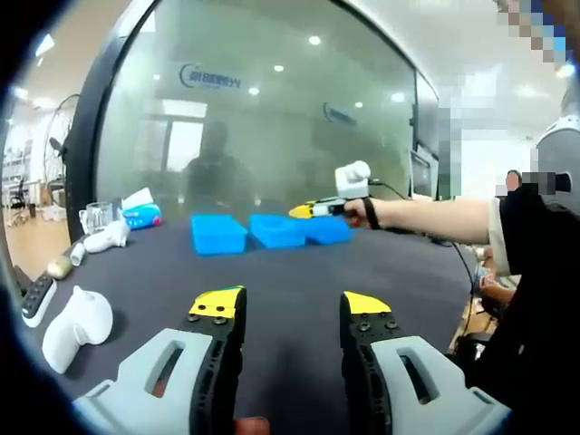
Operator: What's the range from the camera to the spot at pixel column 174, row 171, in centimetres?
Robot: about 54.3 centimetres
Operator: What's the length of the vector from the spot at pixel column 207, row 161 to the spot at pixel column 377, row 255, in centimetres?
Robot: about 61.5 centimetres
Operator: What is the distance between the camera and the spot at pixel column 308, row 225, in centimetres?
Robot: about 60.6 centimetres
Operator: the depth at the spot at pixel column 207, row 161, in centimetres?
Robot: about 59.8 centimetres
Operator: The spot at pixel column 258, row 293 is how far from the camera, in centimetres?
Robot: about 27.3 centimetres
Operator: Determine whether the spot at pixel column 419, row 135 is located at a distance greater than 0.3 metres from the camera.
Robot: yes
